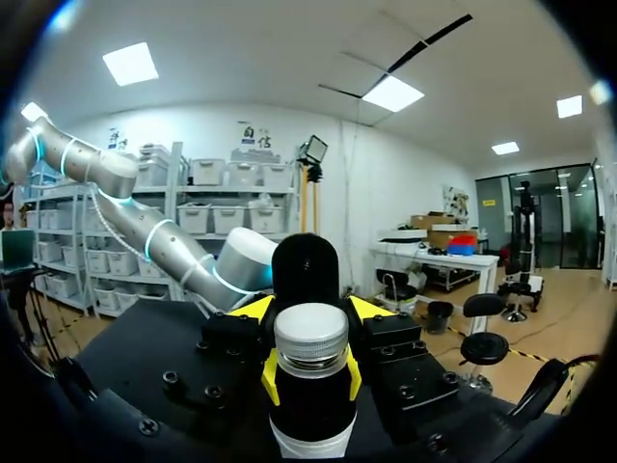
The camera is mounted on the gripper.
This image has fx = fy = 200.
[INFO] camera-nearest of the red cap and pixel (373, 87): not found
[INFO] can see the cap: yes
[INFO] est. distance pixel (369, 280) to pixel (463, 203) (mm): 2440
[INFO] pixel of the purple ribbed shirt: not found
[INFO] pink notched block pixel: no pink notched block in view
